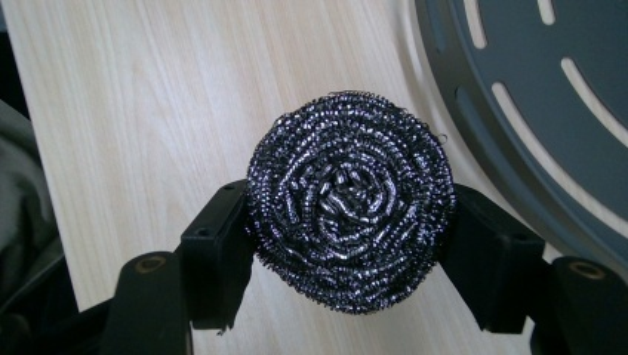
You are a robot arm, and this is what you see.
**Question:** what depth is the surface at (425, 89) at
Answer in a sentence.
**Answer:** From where the picture was taken, the surface at (425, 89) is about 0.180 m away.

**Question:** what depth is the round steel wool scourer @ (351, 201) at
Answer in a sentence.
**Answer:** From where the picture was taken, the round steel wool scourer @ (351, 201) is about 0.069 m away.

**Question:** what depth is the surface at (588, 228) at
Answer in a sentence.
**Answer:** From where the picture was taken, the surface at (588, 228) is about 0.170 m away.

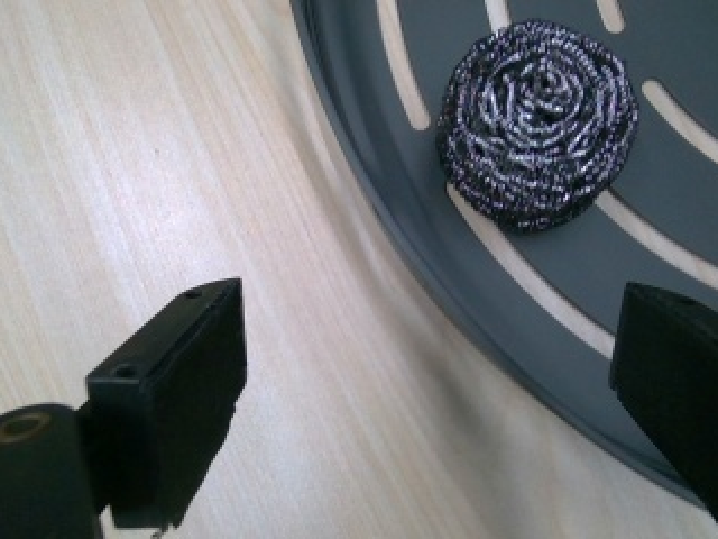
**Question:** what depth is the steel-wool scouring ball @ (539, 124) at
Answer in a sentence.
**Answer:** From where the picture was taken, the steel-wool scouring ball @ (539, 124) is about 0.134 m away.

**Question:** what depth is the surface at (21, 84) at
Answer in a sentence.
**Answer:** From where the picture was taken, the surface at (21, 84) is about 0.191 m away.

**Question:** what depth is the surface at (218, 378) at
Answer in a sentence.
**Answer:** From where the picture was taken, the surface at (218, 378) is about 0.085 m away.

